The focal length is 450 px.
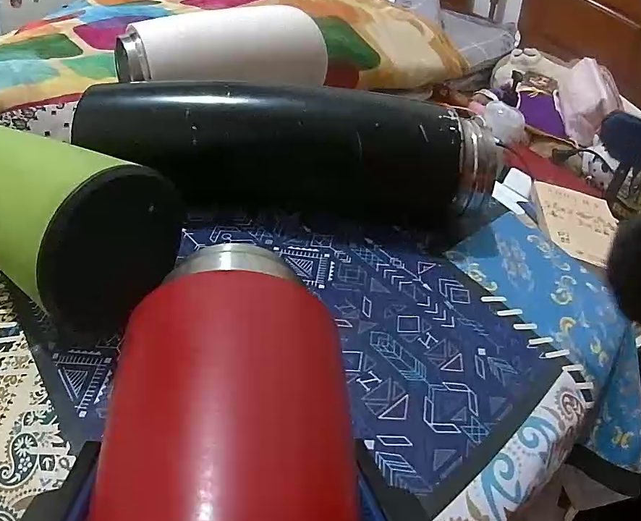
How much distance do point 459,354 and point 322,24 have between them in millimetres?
781

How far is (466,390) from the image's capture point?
15.4cm

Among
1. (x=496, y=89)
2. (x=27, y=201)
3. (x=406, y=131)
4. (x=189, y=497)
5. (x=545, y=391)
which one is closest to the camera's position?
(x=189, y=497)

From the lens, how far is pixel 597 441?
0.228 m

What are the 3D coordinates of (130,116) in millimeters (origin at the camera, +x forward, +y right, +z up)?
(185, -83, 70)

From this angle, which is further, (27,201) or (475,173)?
(475,173)

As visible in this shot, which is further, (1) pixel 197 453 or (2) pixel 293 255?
(2) pixel 293 255

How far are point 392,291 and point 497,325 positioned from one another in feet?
0.163

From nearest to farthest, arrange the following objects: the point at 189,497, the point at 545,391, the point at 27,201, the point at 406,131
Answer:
the point at 189,497 < the point at 27,201 < the point at 545,391 < the point at 406,131

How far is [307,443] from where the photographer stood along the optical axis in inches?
3.12

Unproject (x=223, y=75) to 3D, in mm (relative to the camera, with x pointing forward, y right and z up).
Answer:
(258, -55, 117)

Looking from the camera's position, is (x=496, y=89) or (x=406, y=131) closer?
(x=406, y=131)

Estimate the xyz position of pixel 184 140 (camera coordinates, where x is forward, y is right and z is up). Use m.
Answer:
(0.187, -0.058, 0.055)

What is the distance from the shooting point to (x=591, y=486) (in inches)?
9.70

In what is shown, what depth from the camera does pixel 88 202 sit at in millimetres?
121

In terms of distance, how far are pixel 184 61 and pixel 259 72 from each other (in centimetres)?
5.0

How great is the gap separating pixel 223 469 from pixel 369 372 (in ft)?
0.303

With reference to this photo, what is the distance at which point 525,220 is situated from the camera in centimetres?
25.7

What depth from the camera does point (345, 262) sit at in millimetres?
201

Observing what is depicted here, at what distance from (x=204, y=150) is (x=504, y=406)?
16.2 centimetres

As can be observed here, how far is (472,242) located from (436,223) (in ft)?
0.072

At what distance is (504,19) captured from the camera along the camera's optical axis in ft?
3.640

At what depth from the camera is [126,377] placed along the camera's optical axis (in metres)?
0.088
